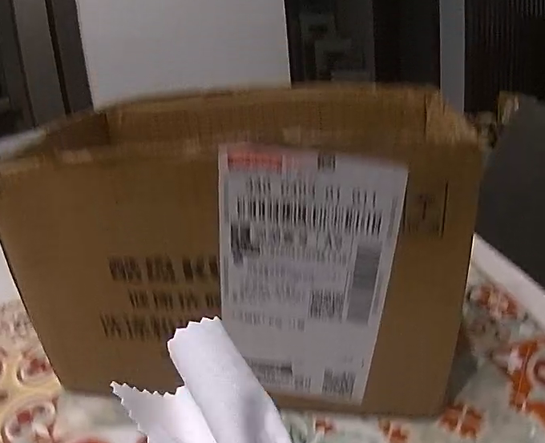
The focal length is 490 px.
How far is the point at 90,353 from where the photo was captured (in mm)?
256

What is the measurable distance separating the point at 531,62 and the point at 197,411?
283.3 centimetres

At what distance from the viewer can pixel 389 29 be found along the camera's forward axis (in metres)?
3.297

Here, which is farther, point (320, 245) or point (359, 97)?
point (359, 97)

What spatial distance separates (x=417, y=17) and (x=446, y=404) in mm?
3044

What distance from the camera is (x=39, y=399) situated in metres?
0.276

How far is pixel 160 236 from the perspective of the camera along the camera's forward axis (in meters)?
0.216

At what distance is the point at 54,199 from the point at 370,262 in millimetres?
145

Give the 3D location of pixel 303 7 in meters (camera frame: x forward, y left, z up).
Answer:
(3.782, -0.250, 1.780)

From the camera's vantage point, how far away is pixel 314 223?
0.662ft

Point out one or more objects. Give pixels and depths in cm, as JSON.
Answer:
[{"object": "open cardboard box", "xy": [235, 254], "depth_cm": 21.4}, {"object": "white cloth", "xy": [231, 417], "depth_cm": 13.4}]

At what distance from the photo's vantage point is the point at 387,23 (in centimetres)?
328.4

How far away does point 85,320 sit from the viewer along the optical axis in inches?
9.69

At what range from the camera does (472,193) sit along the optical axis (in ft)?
0.611

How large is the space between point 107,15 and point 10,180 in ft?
4.212

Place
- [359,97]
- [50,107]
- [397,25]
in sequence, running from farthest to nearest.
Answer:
[397,25] > [50,107] > [359,97]

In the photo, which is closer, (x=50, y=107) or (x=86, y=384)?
(x=86, y=384)

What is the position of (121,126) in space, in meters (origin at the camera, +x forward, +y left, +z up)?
(0.350, 0.108, 0.074)
